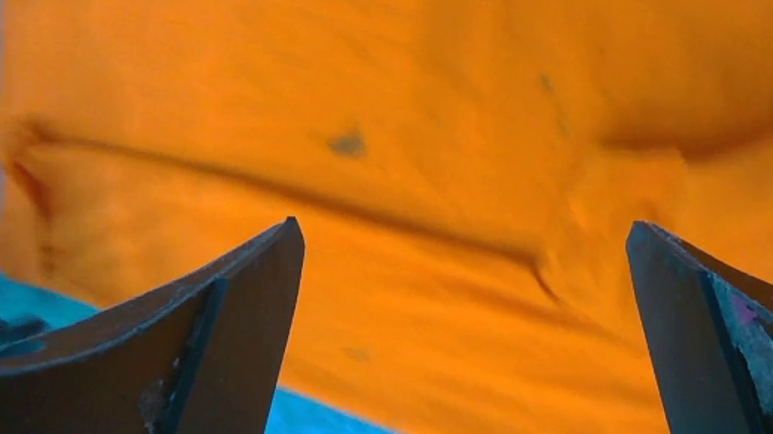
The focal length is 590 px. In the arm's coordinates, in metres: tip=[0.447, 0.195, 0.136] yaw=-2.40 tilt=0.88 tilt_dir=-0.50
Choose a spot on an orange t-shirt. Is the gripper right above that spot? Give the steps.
Orange t-shirt: at (475, 51)
Where the gripper would land: (565, 187)
Error right in the image: about -0.041 m
Error up in the image: about 0.062 m
Image right, in the arm's axes = (cos(yaw), sin(yaw)) = (cos(-2.40), sin(-2.40)) = (-0.737, -0.675)
Image up, in the arm's axes = (-sin(yaw), cos(yaw)) = (0.675, -0.737)
Move = error right * image right + error up * image up = -0.041 * (-0.737, -0.675) + 0.062 * (0.675, -0.737) = (0.072, -0.018) m
Goal = tip + move = (0.447, 0.195) + (0.072, -0.018) = (0.519, 0.177) m
Distance to move = sqrt(0.072^2 + (-0.018)^2) = 0.074 m
Lined up (within 0.02 m)? 0.074 >= 0.02, so no
